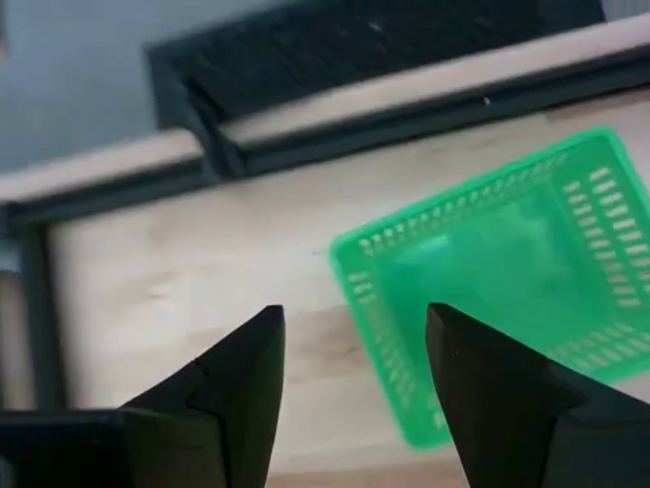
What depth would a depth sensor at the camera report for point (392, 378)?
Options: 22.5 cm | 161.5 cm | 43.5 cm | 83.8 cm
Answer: 22.5 cm
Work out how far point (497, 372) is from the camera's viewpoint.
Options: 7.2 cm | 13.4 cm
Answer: 7.2 cm
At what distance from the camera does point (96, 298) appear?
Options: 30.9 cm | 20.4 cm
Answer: 30.9 cm
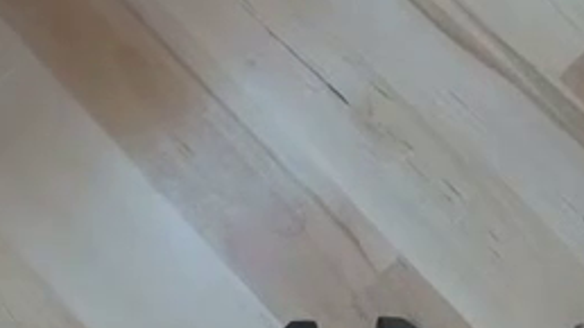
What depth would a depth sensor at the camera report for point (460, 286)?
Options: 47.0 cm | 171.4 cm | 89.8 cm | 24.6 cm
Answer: 24.6 cm
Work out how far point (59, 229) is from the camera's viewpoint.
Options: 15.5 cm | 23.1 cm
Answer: 23.1 cm
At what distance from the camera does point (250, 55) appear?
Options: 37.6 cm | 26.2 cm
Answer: 26.2 cm
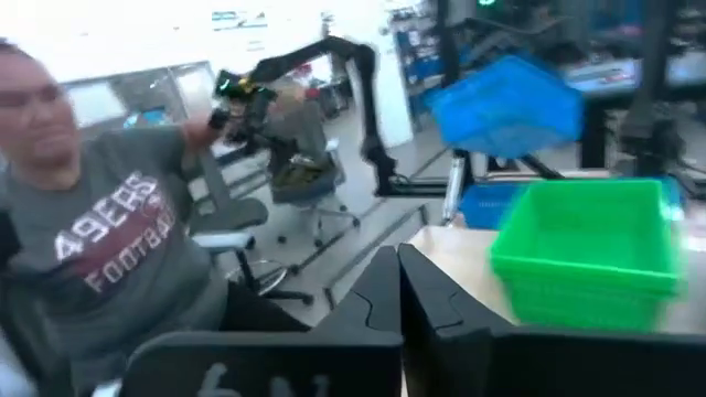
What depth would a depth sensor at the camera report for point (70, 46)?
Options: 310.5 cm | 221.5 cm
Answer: 310.5 cm
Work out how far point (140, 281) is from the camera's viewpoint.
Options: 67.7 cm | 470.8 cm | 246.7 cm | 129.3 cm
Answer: 67.7 cm
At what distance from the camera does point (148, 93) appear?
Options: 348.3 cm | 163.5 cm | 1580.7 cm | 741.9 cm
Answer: 348.3 cm
